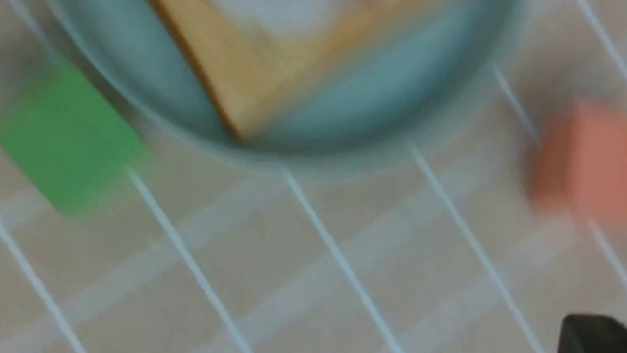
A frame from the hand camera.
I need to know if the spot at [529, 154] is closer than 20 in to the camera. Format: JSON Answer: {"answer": true}
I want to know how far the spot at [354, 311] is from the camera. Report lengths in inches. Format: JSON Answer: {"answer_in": 11.7}
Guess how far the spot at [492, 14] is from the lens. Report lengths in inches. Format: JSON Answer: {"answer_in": 12.0}
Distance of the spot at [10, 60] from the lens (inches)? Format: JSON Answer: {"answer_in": 11.3}
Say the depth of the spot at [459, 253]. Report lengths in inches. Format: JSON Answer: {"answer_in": 12.1}
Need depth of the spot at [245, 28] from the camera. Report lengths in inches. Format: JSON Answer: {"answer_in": 11.0}
